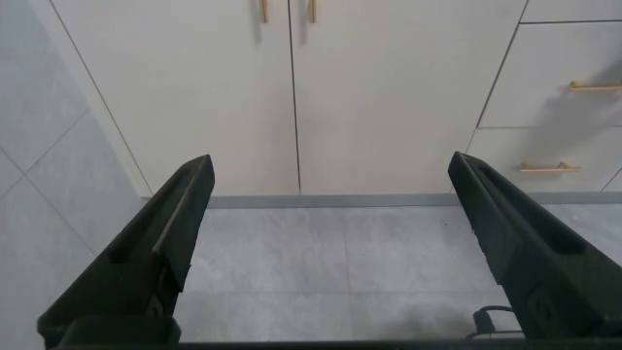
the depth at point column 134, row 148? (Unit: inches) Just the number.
30.6
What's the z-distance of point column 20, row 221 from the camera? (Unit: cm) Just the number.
53.5
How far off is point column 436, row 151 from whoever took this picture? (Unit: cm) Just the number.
79.7
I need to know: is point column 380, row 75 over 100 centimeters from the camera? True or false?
False
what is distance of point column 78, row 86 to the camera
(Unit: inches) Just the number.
25.9
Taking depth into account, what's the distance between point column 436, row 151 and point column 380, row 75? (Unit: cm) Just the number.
26.8
